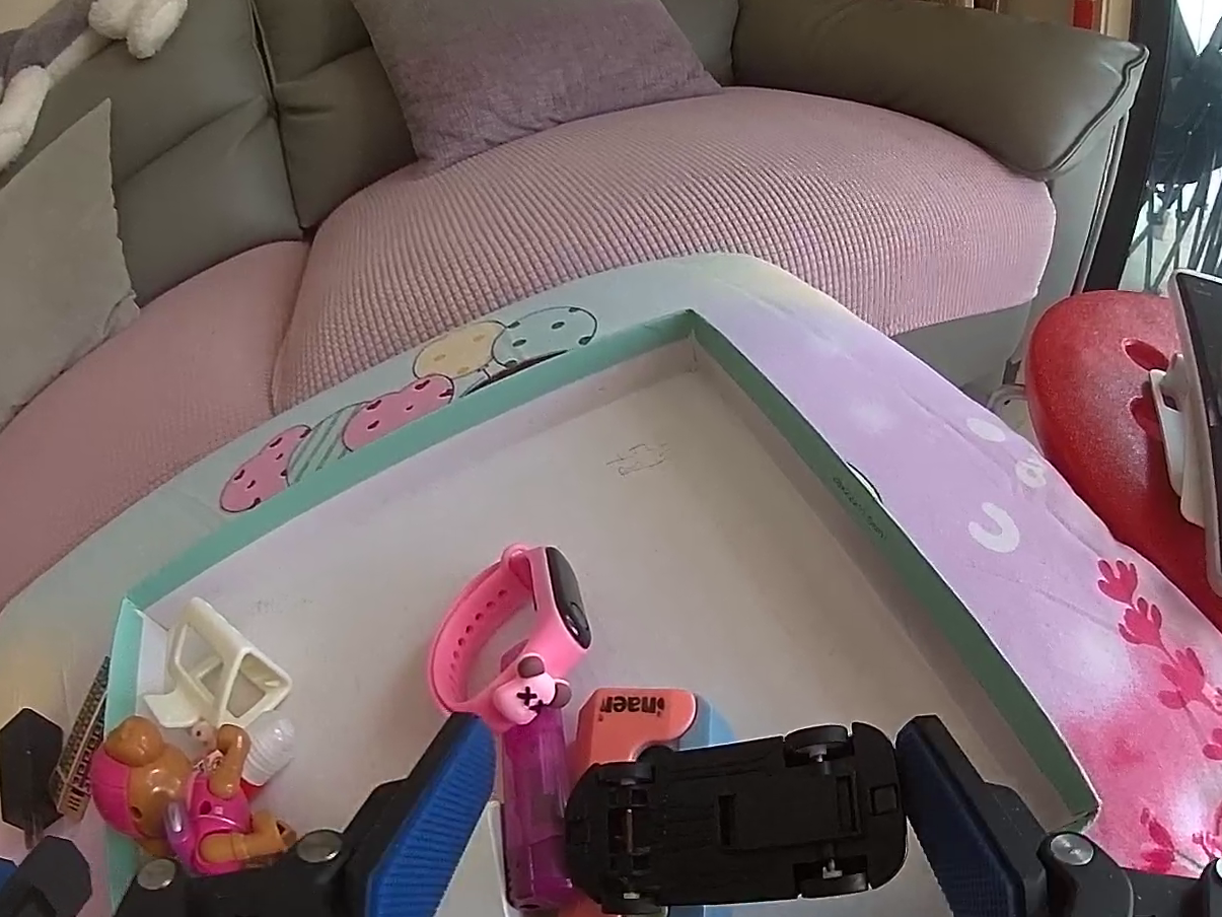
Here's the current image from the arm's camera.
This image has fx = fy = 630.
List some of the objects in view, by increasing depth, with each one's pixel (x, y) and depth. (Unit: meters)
1. pink wristwatch: [531, 678]; 0.151 m
2. purple plastic tube: [533, 754]; 0.152 m
3. white plastic toy chair: [234, 681]; 0.183 m

